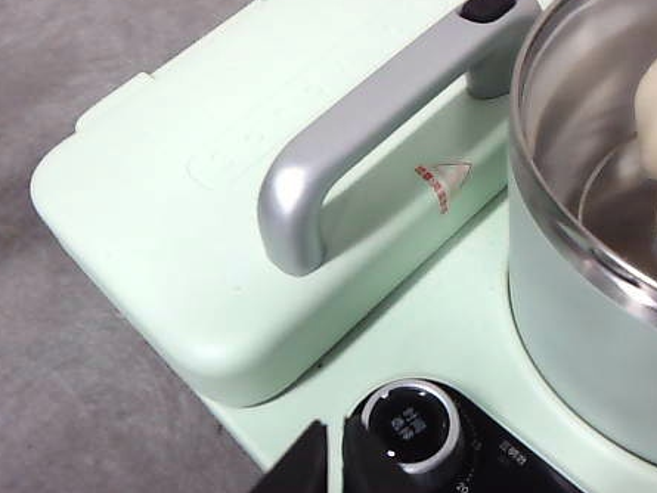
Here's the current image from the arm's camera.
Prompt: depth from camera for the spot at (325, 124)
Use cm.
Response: 23.0 cm

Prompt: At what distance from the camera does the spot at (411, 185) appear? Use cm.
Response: 25.5 cm

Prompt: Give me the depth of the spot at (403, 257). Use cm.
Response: 25.8 cm

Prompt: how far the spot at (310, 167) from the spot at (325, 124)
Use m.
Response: 0.017 m

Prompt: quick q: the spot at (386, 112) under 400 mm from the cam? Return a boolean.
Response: True

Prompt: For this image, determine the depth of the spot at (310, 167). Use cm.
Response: 22.4 cm

